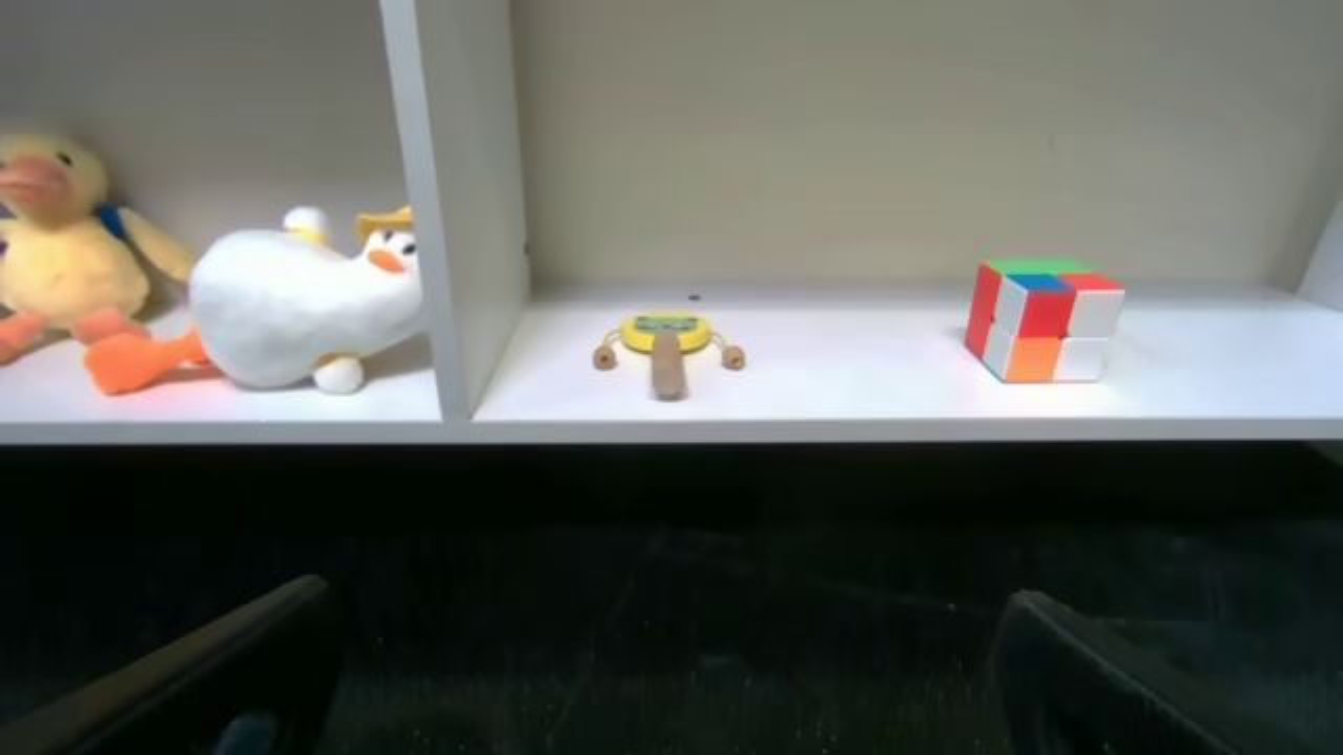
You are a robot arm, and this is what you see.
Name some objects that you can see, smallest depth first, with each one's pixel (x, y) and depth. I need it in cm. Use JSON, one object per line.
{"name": "white duck plush toy", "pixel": [271, 309], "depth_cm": 32.6}
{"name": "colorful puzzle cube", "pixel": [1050, 319], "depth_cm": 33.5}
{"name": "yellow rattle drum", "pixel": [666, 336], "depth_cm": 37.5}
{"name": "yellow duck plush toy", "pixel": [68, 261], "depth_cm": 37.9}

